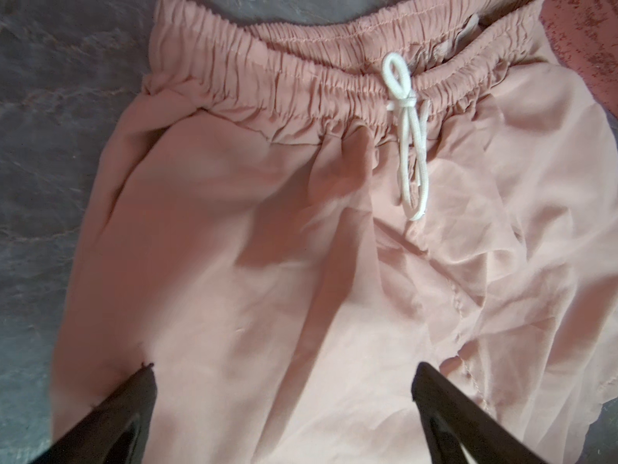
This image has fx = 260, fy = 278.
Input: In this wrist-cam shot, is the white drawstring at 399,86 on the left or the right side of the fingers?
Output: It's right for the white drawstring at 399,86.
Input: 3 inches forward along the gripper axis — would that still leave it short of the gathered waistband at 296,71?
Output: Yes.
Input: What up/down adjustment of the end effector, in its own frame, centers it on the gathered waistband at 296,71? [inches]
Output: It's 3.8 inches up.
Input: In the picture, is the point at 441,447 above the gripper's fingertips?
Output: No.
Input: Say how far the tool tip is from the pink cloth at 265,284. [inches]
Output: 1.8 inches from the fingertips.
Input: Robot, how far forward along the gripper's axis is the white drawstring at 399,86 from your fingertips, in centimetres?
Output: Approx. 11.1 centimetres.
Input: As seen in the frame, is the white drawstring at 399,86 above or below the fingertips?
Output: The white drawstring at 399,86 appears above the fingertips in the frame.
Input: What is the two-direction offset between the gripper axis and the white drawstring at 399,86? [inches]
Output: Go 2.8 inches right and 3.5 inches up.
